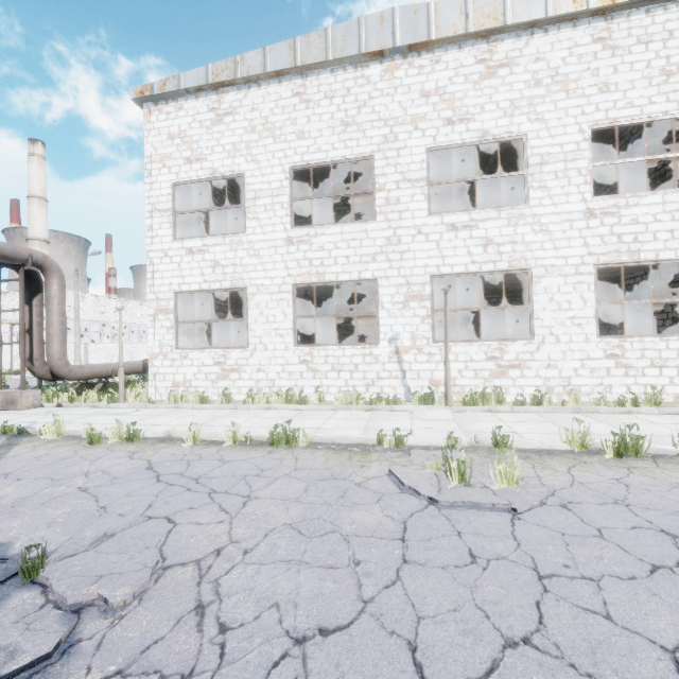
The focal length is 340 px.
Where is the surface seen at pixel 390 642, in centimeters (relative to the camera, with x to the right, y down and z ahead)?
(31, 185, 207)

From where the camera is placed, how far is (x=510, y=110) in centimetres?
1012

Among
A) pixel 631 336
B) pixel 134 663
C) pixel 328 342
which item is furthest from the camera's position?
pixel 328 342

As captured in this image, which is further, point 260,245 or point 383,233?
point 260,245

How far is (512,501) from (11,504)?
5.92 metres

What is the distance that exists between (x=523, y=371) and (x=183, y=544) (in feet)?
31.9

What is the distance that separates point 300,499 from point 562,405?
814cm

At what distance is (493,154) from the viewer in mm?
16688

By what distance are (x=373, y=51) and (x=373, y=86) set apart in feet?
3.08

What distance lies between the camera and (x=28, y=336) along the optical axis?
12.3 m

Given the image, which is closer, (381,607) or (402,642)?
(402,642)

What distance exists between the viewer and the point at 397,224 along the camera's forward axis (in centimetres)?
1075

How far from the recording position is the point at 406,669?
1895mm

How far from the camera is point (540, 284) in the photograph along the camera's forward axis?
32.6 feet

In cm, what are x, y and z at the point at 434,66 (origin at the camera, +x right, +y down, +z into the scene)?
(296, -851, 1058)

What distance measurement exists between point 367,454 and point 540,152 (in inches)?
400

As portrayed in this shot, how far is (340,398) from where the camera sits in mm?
9930

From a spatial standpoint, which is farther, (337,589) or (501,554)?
(501,554)

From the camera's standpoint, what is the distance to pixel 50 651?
2.01 meters

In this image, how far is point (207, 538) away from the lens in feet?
10.7

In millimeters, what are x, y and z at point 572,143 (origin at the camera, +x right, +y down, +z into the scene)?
(6715, -5644, 9789)

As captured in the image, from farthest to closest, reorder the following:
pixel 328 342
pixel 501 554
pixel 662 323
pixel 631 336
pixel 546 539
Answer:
1. pixel 328 342
2. pixel 662 323
3. pixel 631 336
4. pixel 546 539
5. pixel 501 554

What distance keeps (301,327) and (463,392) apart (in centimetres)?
1255
